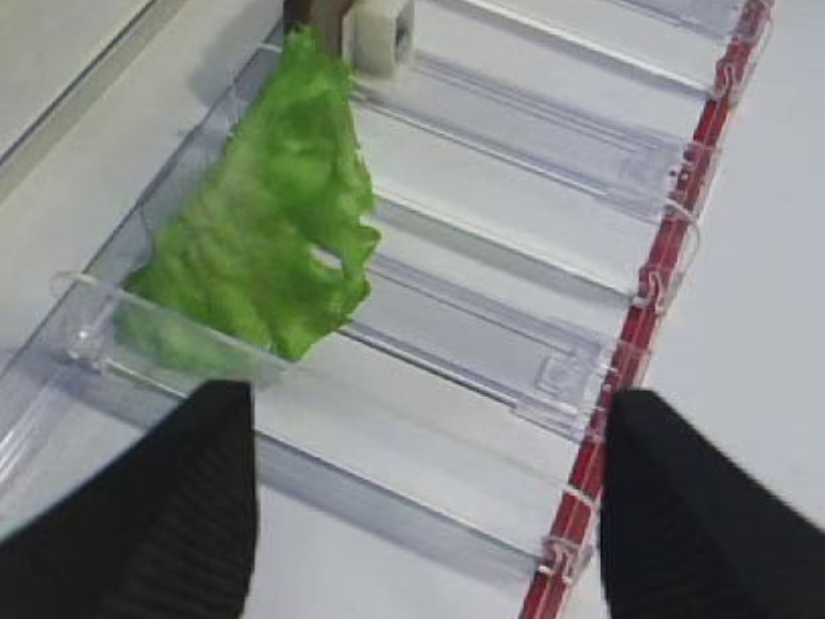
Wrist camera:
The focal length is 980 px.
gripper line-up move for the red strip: 0.03 meters right, 0.14 meters down
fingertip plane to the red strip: 0.13 meters
